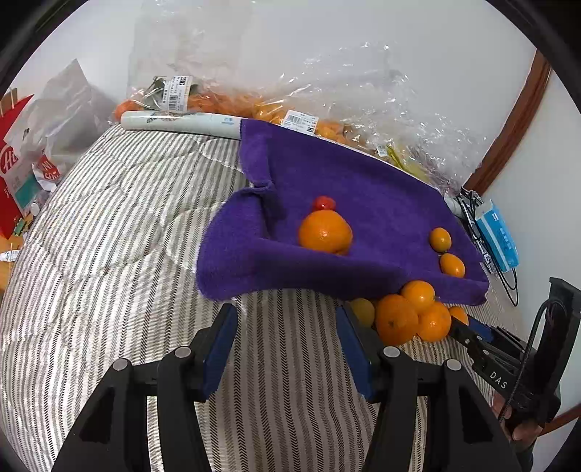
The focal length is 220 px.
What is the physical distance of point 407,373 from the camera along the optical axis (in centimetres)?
6.0

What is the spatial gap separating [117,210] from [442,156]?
53.1 cm

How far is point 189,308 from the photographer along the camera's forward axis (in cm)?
13.9

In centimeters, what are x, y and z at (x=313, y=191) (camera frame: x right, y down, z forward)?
(3.2, -7.0, 25.1)

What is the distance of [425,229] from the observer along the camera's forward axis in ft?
0.957

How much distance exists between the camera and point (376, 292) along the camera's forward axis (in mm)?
180

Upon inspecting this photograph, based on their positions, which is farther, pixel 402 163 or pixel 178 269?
pixel 402 163

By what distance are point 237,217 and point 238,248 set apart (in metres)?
0.023

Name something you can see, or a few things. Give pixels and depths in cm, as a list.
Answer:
- yellowish fruit [363,310]: 15.7 cm

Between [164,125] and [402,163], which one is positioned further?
[402,163]

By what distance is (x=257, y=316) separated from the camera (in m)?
0.152

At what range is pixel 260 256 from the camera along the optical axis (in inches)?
5.53

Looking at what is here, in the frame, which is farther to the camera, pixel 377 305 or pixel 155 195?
pixel 155 195

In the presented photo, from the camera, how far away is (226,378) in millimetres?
120

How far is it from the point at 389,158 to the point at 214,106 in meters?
0.310

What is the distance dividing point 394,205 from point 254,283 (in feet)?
0.820

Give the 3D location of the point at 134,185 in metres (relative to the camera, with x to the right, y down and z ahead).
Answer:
(-0.159, -0.069, 0.185)

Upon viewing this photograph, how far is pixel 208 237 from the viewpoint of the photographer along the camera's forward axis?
0.140 meters
